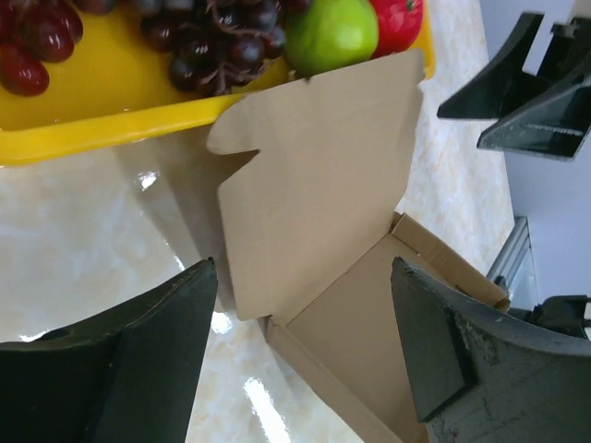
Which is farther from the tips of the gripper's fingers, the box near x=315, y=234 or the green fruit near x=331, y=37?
the green fruit
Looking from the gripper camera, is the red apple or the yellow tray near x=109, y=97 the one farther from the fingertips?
the red apple
